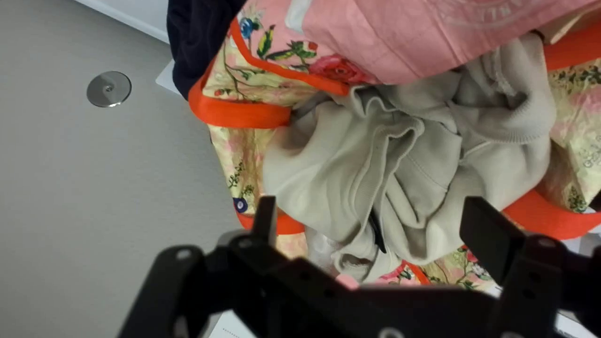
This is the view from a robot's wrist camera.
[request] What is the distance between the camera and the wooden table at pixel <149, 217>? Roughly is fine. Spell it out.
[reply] Not in view
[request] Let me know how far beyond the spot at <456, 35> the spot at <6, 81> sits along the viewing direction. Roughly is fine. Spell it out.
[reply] Twenty-five inches
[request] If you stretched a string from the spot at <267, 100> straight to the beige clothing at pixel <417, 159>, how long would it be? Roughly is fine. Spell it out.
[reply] Six inches
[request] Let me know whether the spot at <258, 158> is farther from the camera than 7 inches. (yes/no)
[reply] Yes
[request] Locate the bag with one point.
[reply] <375, 38>
